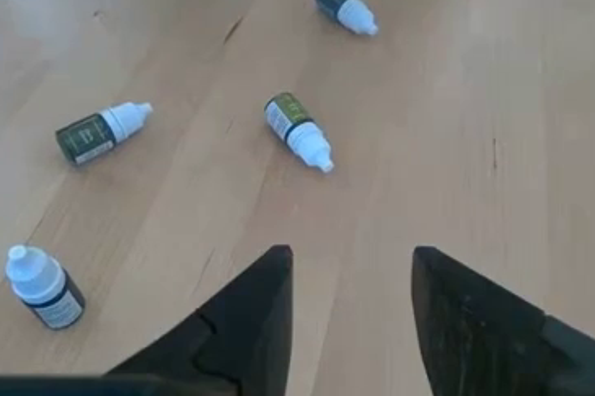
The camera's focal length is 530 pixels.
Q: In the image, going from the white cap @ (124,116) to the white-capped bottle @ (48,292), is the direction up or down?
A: down
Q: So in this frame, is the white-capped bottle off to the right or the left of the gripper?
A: left
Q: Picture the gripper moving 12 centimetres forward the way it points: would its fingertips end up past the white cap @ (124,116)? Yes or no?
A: no
